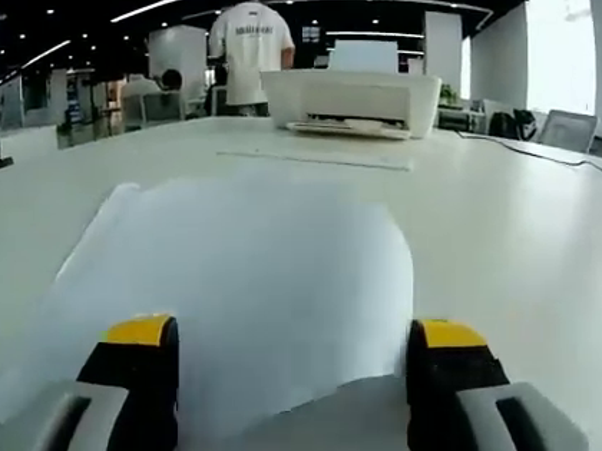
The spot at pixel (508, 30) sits 130.4 inches from the camera.
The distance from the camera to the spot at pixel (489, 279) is 6.1 inches.
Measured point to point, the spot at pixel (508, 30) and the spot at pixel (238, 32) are 184.2 inches apart.
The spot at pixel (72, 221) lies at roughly 8.4 inches from the camera.
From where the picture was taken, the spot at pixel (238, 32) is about 58.1 inches away.
